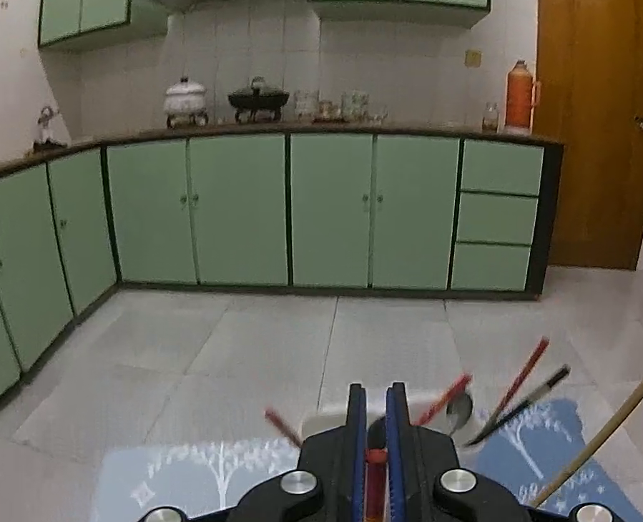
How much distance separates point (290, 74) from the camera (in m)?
2.22

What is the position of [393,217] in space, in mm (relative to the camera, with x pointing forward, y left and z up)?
(1881, -311, 192)

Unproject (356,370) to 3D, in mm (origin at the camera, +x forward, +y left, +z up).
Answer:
(1494, -119, -382)

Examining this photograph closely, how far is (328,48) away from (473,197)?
3.683ft

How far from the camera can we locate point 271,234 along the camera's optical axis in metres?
1.98

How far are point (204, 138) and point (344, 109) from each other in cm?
63.2

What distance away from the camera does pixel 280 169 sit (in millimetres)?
1867

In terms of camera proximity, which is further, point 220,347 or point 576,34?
point 576,34

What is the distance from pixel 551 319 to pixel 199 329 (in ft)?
5.10

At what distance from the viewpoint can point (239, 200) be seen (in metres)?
1.94

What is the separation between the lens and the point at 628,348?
1499mm

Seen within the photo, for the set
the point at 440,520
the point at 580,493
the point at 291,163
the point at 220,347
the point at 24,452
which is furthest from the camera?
the point at 291,163

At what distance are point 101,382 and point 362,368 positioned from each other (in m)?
0.96

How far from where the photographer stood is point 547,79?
205.4 centimetres

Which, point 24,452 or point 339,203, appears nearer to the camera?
point 24,452

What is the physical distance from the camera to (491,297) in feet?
6.44

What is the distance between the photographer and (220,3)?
2117 millimetres

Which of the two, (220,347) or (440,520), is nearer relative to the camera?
(440,520)

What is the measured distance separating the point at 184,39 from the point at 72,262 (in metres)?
1.38

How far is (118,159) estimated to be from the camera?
193.4cm

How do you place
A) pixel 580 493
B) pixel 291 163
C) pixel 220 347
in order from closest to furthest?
1. pixel 580 493
2. pixel 220 347
3. pixel 291 163

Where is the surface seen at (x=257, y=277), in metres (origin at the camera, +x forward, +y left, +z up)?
(2.063, 0.301, -0.074)

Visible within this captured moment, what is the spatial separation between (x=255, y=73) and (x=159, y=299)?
1.29 meters
